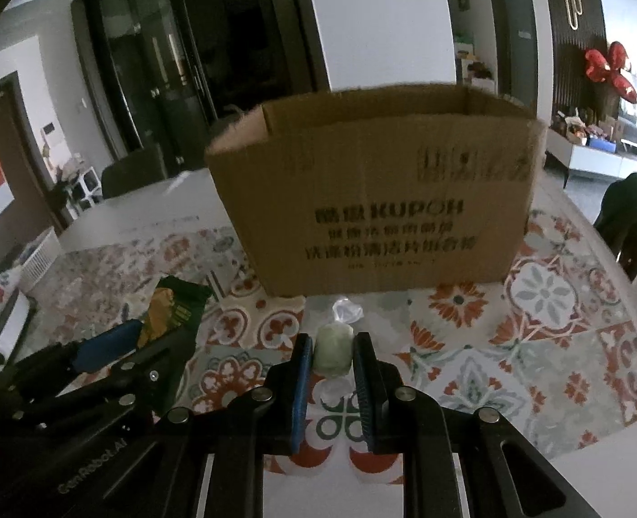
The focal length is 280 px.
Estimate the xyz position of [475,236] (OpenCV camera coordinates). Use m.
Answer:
(0.118, -0.017, 0.185)

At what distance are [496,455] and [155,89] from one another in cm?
197.6

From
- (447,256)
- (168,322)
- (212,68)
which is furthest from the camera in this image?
(212,68)

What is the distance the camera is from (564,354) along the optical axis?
0.148 metres

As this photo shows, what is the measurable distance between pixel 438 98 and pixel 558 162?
7.462ft

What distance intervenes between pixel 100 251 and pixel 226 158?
51.8cm

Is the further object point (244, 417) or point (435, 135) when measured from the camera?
point (435, 135)

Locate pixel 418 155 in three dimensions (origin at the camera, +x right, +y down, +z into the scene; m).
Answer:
(0.058, -0.062, 0.149)

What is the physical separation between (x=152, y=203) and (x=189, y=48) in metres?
1.196

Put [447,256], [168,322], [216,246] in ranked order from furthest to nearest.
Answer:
[216,246] → [447,256] → [168,322]

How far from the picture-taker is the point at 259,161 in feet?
0.540

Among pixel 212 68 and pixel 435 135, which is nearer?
pixel 435 135

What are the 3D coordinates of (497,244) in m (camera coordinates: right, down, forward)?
(0.140, -0.012, 0.187)

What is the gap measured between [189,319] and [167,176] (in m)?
0.763

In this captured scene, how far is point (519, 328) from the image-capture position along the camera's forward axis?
7.03 inches

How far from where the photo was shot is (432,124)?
135 mm

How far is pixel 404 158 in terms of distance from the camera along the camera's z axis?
0.500ft

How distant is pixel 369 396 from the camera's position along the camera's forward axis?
0.073 m

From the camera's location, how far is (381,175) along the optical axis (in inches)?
6.39

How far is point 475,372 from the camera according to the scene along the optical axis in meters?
0.167

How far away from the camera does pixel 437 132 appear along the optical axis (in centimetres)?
13.7

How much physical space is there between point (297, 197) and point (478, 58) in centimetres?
398.5

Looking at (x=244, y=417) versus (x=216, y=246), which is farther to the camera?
(x=216, y=246)
